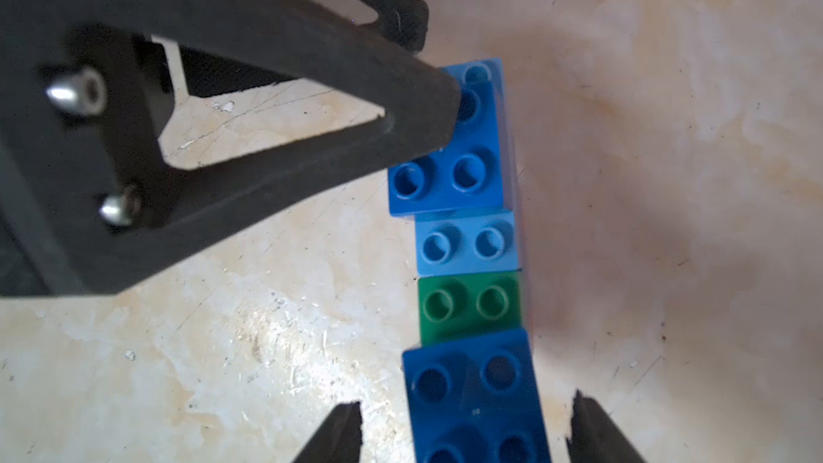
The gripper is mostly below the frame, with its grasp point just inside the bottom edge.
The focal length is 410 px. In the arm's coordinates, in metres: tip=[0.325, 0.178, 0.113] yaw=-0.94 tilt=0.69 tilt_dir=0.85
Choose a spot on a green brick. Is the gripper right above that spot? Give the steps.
Green brick: at (469, 304)
Going straight down, the gripper lands at: (463, 435)
Offset right in the image ≈ 0.000 m
Offset up in the image ≈ 0.027 m
Image right, in the arm's axes = (cos(yaw), sin(yaw)) = (cos(-0.94), sin(-0.94)) = (0.590, -0.808)
Image up, in the arm's axes = (-sin(yaw), cos(yaw)) = (0.808, 0.590)
Move = offset right · image right + offset up · image up = 0.000 · (0.590, -0.808) + 0.027 · (0.808, 0.590) = (0.022, 0.016) m
Goal = tip + move = (0.325, 0.178) + (0.022, 0.016) = (0.347, 0.194) m
Distance to move = √(0.022² + 0.016²) = 0.027 m
Lined up (within 0.02 m)? 0.027 ≥ 0.02, so no
